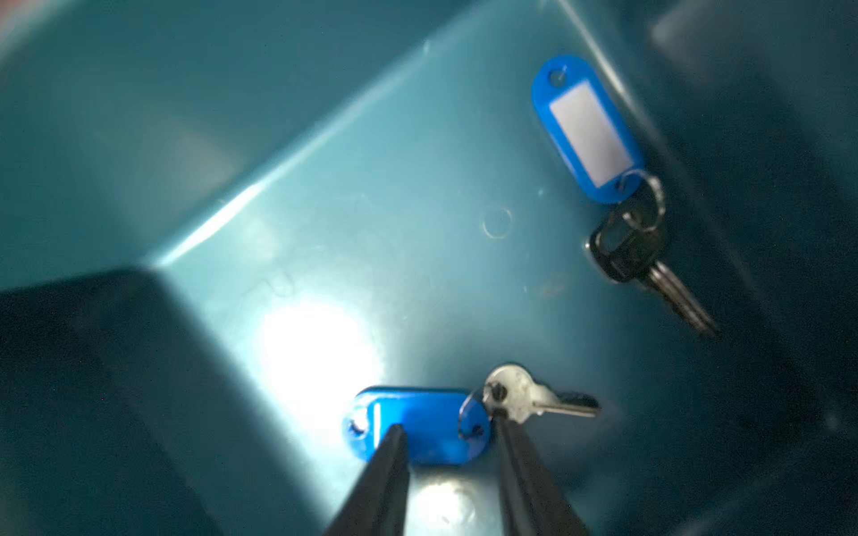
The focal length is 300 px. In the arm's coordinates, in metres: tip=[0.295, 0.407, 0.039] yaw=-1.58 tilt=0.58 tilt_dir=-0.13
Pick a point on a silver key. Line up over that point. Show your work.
Silver key: at (523, 394)
Spot straight below the gripper: (452, 442)
Error right in the image ≈ 0.024 m
Error up in the image ≈ 0.013 m
Image right, in the arm's axes = (cos(yaw), sin(yaw)) = (cos(-1.58), sin(-1.58)) = (-0.009, -1.000)
Image up, in the arm's axes = (-sin(yaw), cos(yaw)) = (1.000, -0.009)
Move = error right × image right + error up × image up = 0.024 × (-0.009, -1.000) + 0.013 × (1.000, -0.009) = (0.013, -0.024) m
New position = tip + move = (0.295, 0.407) + (0.013, -0.024) = (0.308, 0.383) m
Length of the move = √(0.013² + (-0.024)²) = 0.027 m
Lined up to begin with (within 0.02 m)? 0.027 ≥ 0.02, so no
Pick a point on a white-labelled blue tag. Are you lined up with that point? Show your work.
White-labelled blue tag: at (586, 130)
Spot straight below the gripper: (452, 442)
Error right in the image ≈ 0.044 m
Error up in the image ≈ 0.094 m
Image right, in the arm's axes = (cos(yaw), sin(yaw)) = (cos(-1.58), sin(-1.58)) = (-0.009, -1.000)
Image up, in the arm's axes = (-sin(yaw), cos(yaw)) = (1.000, -0.009)
Move = error right × image right + error up × image up = 0.044 × (-0.009, -1.000) + 0.094 × (1.000, -0.009) = (0.094, -0.045) m
New position = tip + move = (0.295, 0.407) + (0.094, -0.045) = (0.389, 0.362) m
Length of the move = √(0.094² + (-0.045)²) = 0.104 m
Lined up (within 0.02 m)? 0.104 ≥ 0.02, so no
